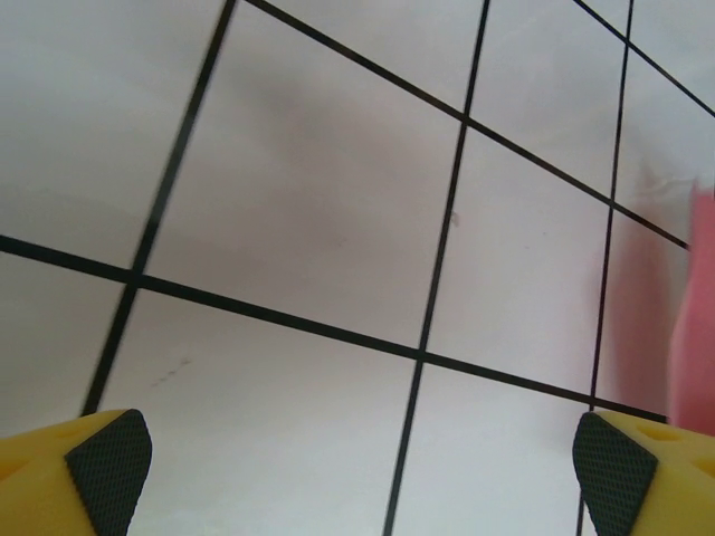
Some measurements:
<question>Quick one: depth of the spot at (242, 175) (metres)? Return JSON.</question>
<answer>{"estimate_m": 0.140}</answer>
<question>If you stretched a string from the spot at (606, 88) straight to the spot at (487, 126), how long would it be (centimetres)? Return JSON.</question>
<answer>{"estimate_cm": 9.5}</answer>
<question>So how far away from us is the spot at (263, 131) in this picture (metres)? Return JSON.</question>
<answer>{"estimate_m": 0.144}</answer>
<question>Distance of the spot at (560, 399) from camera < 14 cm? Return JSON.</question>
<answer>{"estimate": false}</answer>
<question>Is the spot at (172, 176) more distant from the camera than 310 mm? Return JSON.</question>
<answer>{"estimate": false}</answer>
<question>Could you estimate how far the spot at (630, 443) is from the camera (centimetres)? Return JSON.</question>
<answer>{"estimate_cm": 7.6}</answer>
